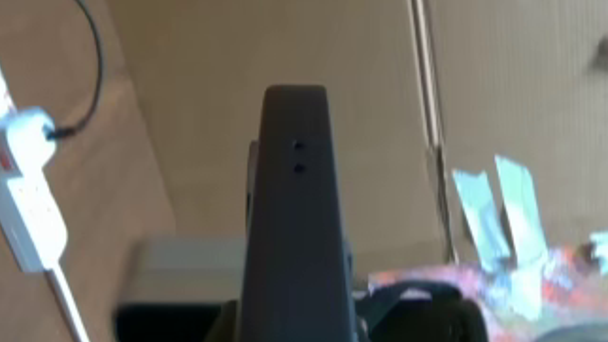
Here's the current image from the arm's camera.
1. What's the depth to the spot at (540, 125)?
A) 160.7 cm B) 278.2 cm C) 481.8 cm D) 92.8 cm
D
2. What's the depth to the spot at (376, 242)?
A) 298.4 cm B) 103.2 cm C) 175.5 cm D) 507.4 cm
B
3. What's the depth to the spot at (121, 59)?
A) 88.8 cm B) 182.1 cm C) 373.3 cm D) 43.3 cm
A
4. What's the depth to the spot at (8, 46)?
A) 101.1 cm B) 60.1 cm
B
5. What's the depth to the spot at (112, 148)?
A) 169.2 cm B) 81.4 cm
B
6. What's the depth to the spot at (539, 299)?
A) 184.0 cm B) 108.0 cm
B
